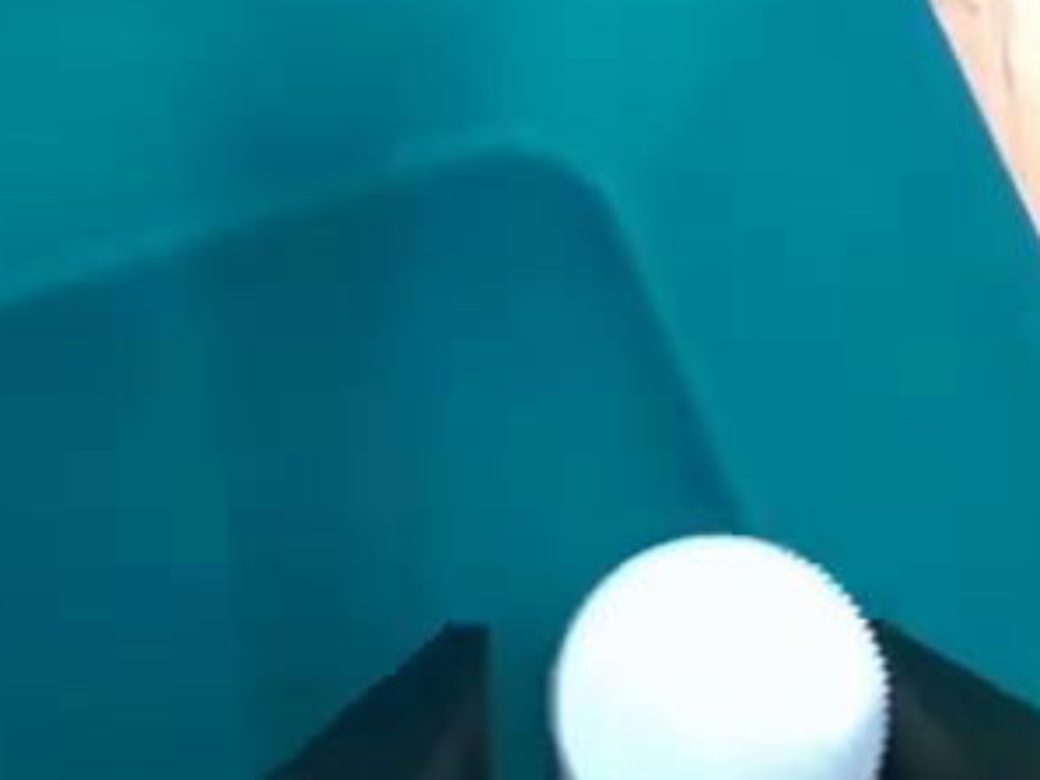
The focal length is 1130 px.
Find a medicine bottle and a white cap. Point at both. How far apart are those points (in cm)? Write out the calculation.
Medicine bottle: at (719, 708), depth ~ 8.9 cm
White cap: at (737, 624), depth ~ 9.1 cm
Difference in the image plane ~ 0.7 cm
Depth difference = 9.1 - 8.9 = 0.2 cm
Straight-line distance = sqrt(difference in the image plane**2 + depth difference**2) = sqrt(0.7**2 + 0.2**2) = 0.7 cm
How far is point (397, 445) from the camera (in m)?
0.156
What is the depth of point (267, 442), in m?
0.152
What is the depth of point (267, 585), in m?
0.148
